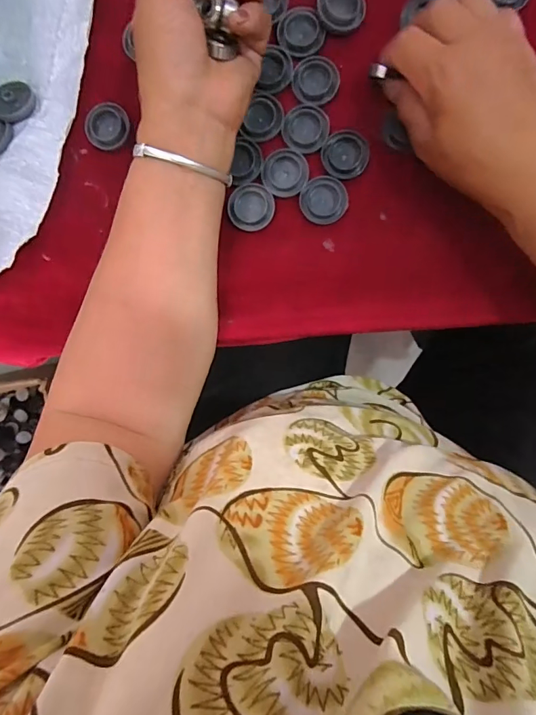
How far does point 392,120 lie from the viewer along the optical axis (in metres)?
0.290

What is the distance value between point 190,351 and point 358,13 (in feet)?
0.875

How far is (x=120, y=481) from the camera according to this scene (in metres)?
0.243

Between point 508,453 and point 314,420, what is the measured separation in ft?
0.714

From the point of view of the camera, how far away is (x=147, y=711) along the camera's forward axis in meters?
0.153

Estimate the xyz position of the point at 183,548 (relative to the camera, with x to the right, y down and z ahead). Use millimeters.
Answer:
(-38, 86, 197)

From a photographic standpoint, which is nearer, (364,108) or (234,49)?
(234,49)

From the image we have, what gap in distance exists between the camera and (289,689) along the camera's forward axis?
0.161 m

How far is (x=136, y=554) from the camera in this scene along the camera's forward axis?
0.680 feet

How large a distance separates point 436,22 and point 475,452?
0.347m

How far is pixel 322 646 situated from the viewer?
18.2cm

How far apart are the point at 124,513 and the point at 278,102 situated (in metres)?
0.289

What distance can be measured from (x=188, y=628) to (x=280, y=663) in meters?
0.038

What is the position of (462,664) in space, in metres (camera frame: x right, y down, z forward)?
(0.084, 0.131, 0.187)

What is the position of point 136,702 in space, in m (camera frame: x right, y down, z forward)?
(-0.046, 0.120, 0.154)

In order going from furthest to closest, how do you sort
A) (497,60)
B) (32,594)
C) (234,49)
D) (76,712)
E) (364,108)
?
(364,108) → (234,49) → (497,60) → (32,594) → (76,712)

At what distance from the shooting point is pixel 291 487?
9.71 inches

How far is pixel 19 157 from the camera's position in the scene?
1.028 ft

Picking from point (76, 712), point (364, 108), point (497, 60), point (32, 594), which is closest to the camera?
point (76, 712)

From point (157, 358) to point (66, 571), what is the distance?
12.3 cm

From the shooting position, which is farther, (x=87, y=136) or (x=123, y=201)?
(x=87, y=136)

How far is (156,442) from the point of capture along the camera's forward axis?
0.283m

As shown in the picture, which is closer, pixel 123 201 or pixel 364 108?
pixel 123 201
